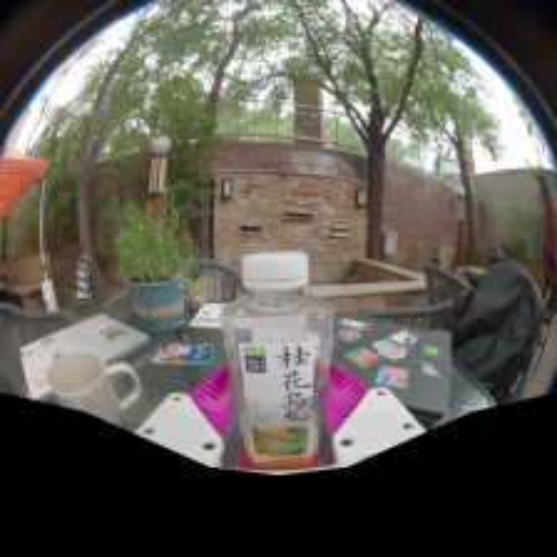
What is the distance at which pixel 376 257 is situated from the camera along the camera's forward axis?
3328 millimetres

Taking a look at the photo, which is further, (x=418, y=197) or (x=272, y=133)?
(x=418, y=197)

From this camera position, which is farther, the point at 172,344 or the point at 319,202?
the point at 319,202

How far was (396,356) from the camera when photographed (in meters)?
0.299

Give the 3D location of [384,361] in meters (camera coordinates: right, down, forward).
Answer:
(0.161, 0.131, 0.290)

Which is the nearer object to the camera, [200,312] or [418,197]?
[200,312]

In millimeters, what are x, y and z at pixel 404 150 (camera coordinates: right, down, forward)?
(2286, -2336, 2978)

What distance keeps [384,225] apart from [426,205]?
1.248 meters

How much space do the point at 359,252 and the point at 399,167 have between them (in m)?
1.793

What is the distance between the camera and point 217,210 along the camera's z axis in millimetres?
2865

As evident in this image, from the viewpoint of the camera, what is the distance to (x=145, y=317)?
391mm

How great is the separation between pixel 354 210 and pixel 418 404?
3.423m

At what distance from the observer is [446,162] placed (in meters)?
3.142

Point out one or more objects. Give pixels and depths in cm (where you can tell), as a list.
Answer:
- blue-grey pot (157, 304): 38.8 cm
- dark mesh chair (441, 284)
- white ceramic mug (93, 381)
- glass-topped outdoor table (150, 386)
- pale green label (277, 364)
- brick wall (287, 205): 302.3 cm

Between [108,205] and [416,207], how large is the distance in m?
5.056

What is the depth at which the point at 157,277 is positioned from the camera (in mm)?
388

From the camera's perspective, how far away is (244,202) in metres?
2.907

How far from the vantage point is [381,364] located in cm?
28.5
